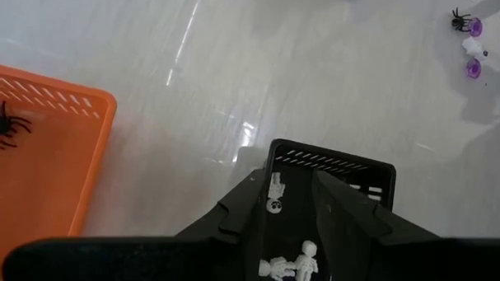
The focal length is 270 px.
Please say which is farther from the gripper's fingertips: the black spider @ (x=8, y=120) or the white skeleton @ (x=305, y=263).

The black spider

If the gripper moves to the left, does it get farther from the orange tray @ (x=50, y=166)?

No

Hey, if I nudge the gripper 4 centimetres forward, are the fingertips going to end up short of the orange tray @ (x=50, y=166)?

Yes

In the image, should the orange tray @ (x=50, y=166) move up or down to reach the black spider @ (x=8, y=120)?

Up

